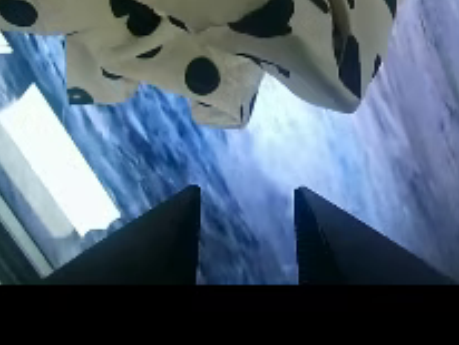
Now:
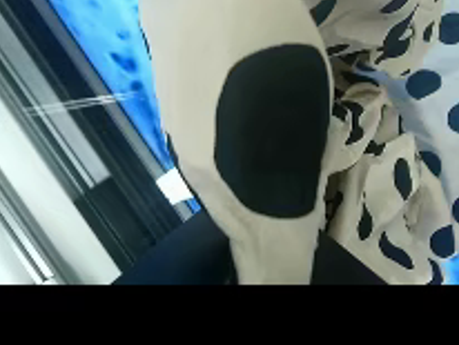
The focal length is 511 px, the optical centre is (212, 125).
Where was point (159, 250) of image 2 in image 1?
on the gripper
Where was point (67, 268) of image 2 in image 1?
out of view
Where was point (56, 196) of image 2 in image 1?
out of view
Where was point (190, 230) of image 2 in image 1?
on the gripper
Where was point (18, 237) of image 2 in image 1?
out of view
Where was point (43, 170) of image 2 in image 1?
out of view
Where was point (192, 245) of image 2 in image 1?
on the gripper
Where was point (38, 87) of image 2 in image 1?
out of view
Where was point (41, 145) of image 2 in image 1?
out of view
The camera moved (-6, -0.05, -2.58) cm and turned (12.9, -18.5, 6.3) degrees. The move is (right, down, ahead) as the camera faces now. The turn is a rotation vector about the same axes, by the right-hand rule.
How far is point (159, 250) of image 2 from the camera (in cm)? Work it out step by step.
Same point in image 1: it moves with the camera, so can't triangulate
Depth by eye ≈ 11.2 cm
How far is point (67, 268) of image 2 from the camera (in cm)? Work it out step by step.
Same point in image 1: out of view, so can't triangulate
Depth by eye ≈ 48.9 cm
